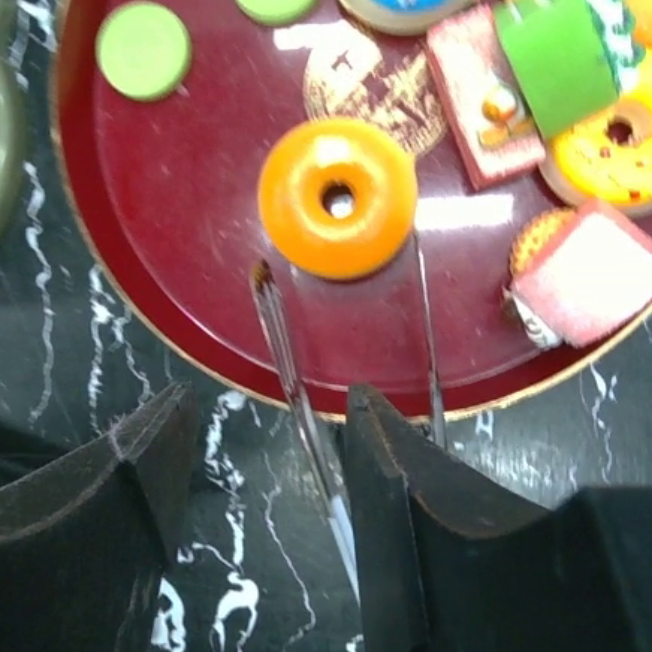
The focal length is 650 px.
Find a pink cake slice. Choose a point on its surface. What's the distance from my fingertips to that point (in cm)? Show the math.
Where the fingertips would meet: pixel (265, 397), depth ≈ 14.9 cm
Pink cake slice: pixel (595, 275), depth ≈ 22.5 cm
Forward = object depth - fingertip depth = 22.5 - 14.9 = 7.6 cm
Right of the fingertips ≈ 11.1 cm
Down from the fingertips ≈ -3.3 cm
Straight-line distance = √(forward² + right² + down²) = √(7.6² + 11.1² + (-3.3)²) = 13.9 cm
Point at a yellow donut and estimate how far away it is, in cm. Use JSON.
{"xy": [636, 171], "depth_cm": 25.5}
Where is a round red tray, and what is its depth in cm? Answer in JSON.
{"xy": [160, 157], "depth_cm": 31.7}
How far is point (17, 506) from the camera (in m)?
0.077
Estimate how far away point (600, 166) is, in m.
0.259
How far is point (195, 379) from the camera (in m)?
0.323
